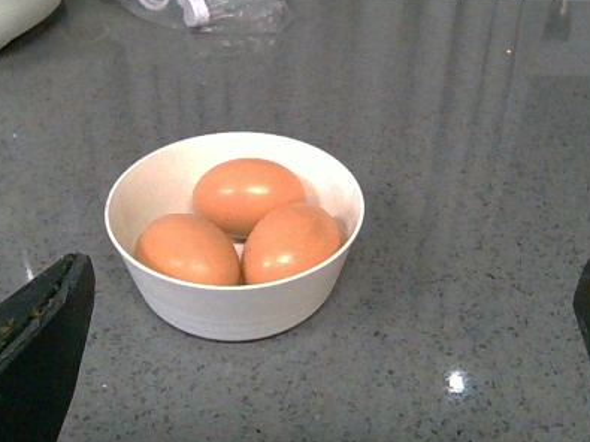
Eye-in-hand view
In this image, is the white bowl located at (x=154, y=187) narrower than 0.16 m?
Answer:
Yes
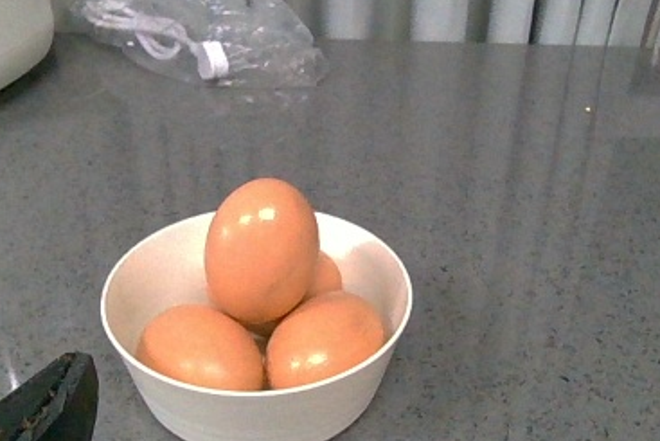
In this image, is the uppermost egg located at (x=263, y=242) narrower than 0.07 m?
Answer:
Yes
